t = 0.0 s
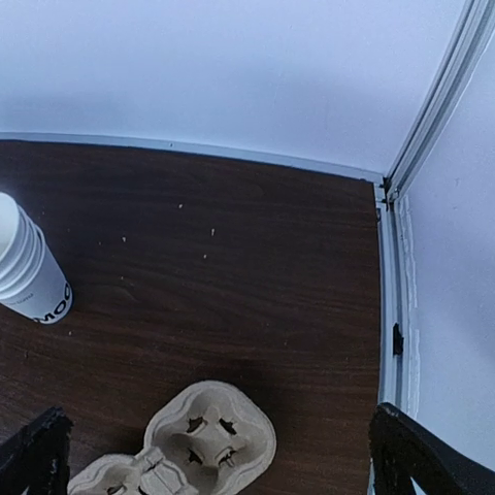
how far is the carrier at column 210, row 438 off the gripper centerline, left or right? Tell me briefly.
7 millimetres left, approximately.
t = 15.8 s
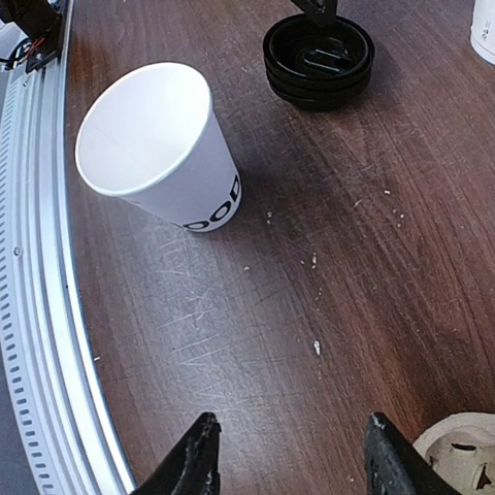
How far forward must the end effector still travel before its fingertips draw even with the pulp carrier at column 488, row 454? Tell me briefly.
Something like 52 millimetres.
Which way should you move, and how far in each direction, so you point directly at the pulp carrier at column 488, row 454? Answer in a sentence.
The move is 142 millimetres right and 126 millimetres down.
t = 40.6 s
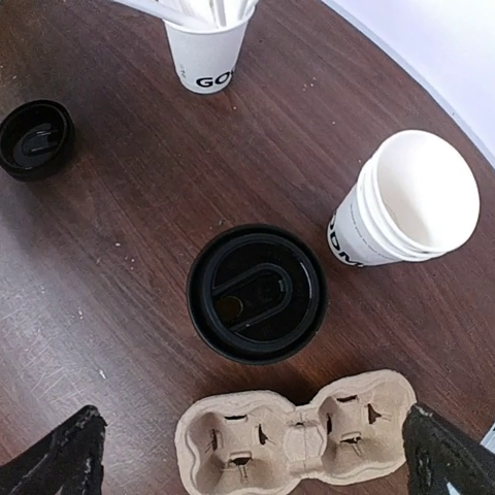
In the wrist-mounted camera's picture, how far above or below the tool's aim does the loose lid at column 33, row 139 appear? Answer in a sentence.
That's 64 millimetres up, gripper frame.
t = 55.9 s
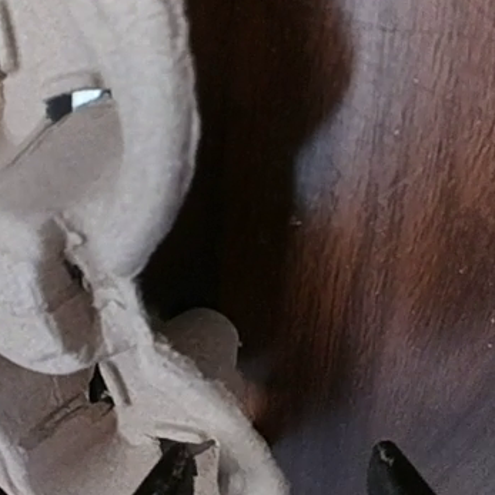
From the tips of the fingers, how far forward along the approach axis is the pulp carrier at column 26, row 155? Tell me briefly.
About 30 millimetres along the axis.
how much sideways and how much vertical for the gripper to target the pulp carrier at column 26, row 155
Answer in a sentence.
Go 56 millimetres left and 59 millimetres up.
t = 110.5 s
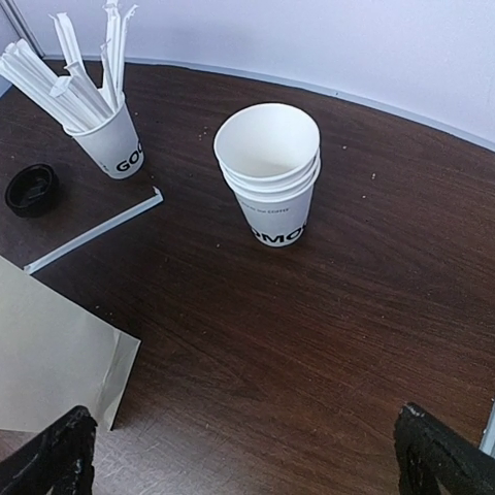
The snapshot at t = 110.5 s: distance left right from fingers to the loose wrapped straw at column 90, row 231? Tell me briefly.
Close to 204 millimetres left.
